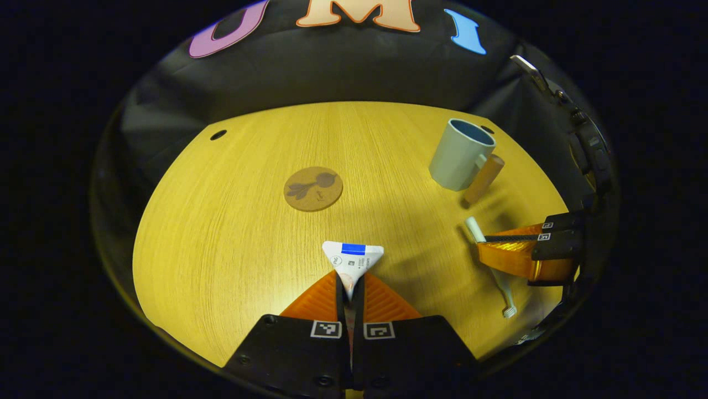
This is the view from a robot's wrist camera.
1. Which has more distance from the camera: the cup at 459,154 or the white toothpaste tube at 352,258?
cup
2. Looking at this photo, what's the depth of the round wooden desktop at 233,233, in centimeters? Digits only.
17.4
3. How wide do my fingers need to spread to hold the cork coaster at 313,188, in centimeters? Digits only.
7.5
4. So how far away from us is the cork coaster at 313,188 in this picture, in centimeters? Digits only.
21.3
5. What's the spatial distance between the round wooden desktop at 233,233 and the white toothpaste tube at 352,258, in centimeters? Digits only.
15.0
